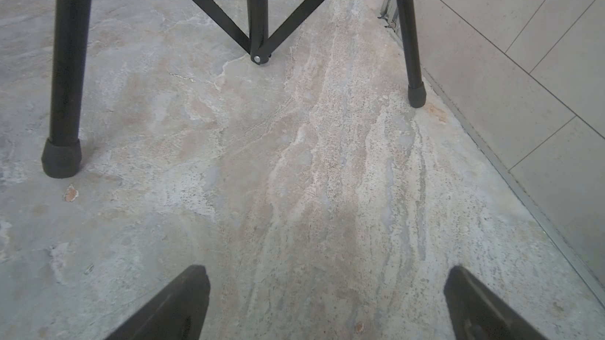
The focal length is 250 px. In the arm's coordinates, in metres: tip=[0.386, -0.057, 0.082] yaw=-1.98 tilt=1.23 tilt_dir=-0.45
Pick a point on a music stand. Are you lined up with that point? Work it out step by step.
Music stand: pixel (62, 150)
Spot straight below the gripper: (309, 315)
Error right in the picture ≈ -0.166 m
Error up in the picture ≈ 0.073 m
Picture right, in the arm's axes = (cos(yaw), sin(yaw)) = (cos(-1.98), sin(-1.98)) = (-0.398, -0.917)
Picture up, in the arm's axes = (-sin(yaw), cos(yaw)) = (0.917, -0.398)
Move = error right * picture right + error up * picture up = -0.166 * (-0.398, -0.917) + 0.073 * (0.917, -0.398) = (0.133, 0.123) m
Goal = tip + move = (0.386, -0.057) + (0.133, 0.123) = (0.519, 0.066) m
Length of the move = sqrt(0.133^2 + 0.123^2) = 0.181 m
Lined up (within 0.02 m)? 0.181 >= 0.02, so no
